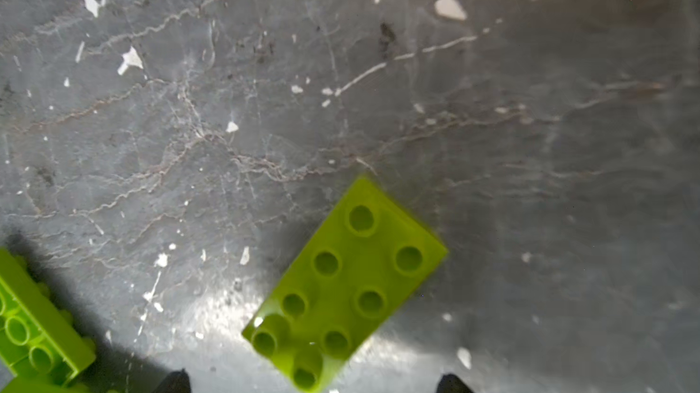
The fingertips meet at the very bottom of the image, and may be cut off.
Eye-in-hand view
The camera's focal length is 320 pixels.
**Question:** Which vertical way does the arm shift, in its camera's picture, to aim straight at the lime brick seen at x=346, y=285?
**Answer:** Shift up, then it points at the lime brick seen at x=346, y=285.

